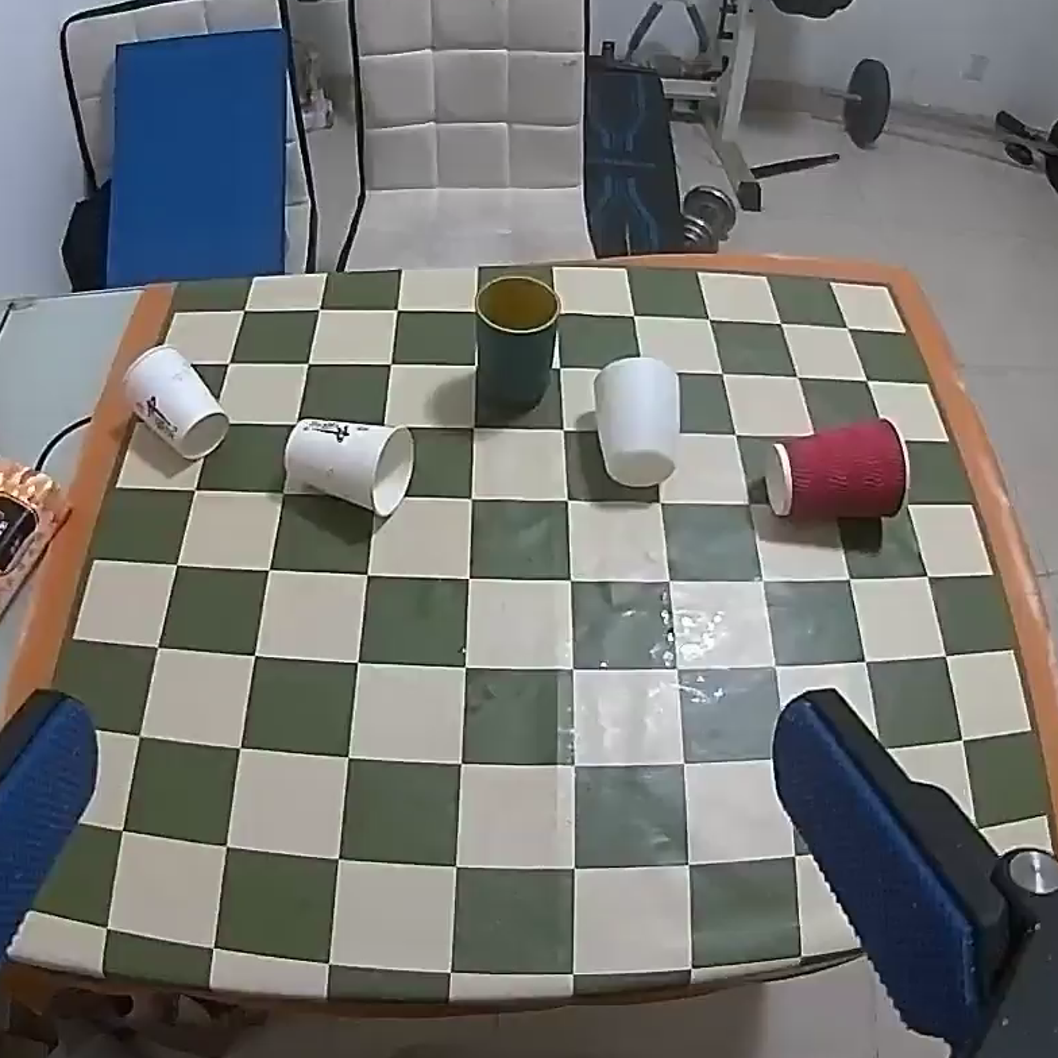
With the gripper fingers opening to 3.1 centimeters, is the plain white cup at pixel (638, 423) too wide to fit between them?
1) Yes 2) No
1)
relative to the plain white cup at pixel (638, 423), is the red ribbed cup at pixel (838, 470) left or right in the picture?
1) left 2) right
2)
Horizontally in the photo, is the path from the dark green cup at pixel (517, 344) to the red ribbed cup at pixel (838, 470) to the right or to the left?
1) right 2) left
1)
